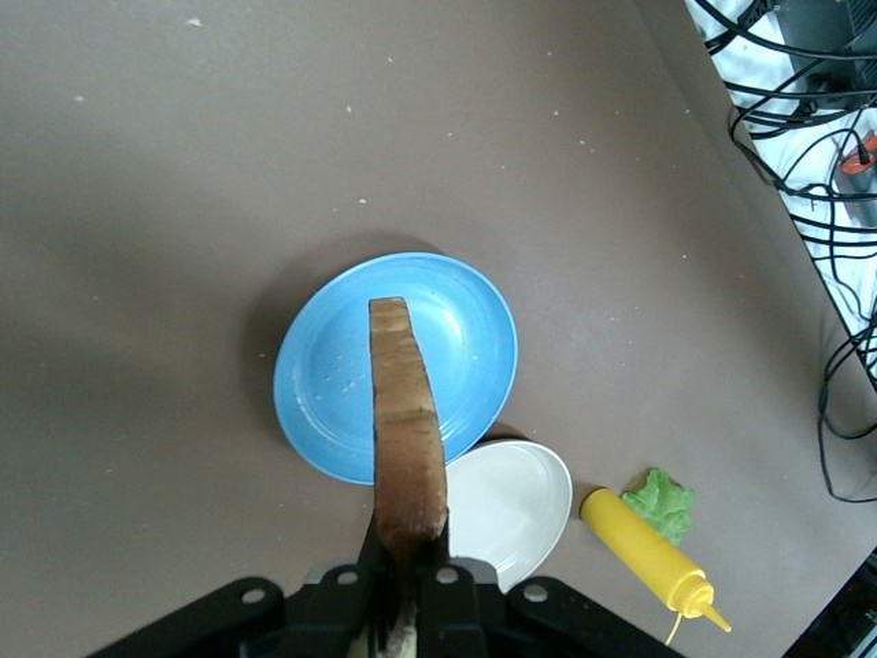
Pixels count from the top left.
Can you tell whether the bread slice @ (406, 411) is broader than 7 millimetres? Return a boolean.
Answer:
true
How far apart are the bread slice @ (406, 411) and the bare blue plate @ (324, 385) in real space, point to point, in mm? A rough figure will do.
Answer:
276
The bread slice @ (406, 411) — depth, in mm? A rough figure will do.
Answer:
145
distance camera the bare blue plate @ (324, 385)
(in mm) A rough figure will do.
Answer:
408
